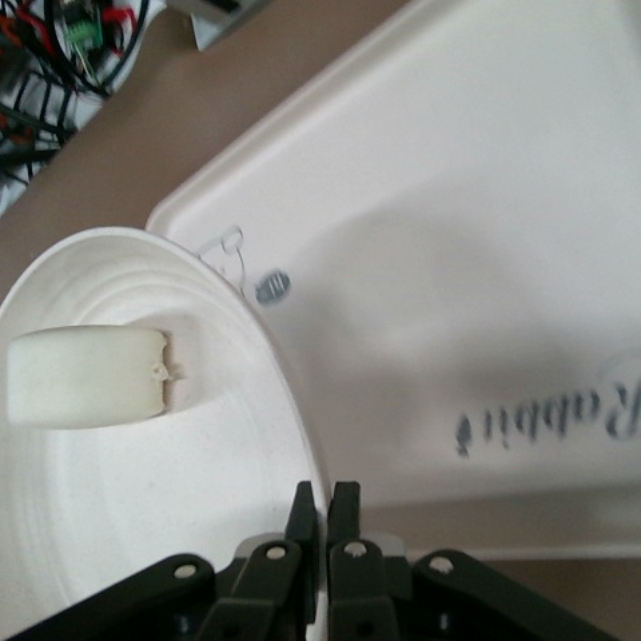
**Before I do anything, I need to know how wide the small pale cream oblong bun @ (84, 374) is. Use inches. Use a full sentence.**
A gripper closing on the small pale cream oblong bun @ (84, 374) needs an opening of about 1.5 in.

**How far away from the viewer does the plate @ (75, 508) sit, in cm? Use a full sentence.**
The distance between the lens and the plate @ (75, 508) is 24.0 cm.

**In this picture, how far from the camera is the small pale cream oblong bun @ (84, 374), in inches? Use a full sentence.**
The estimated depth of the small pale cream oblong bun @ (84, 374) from the camera is 7.4 in.

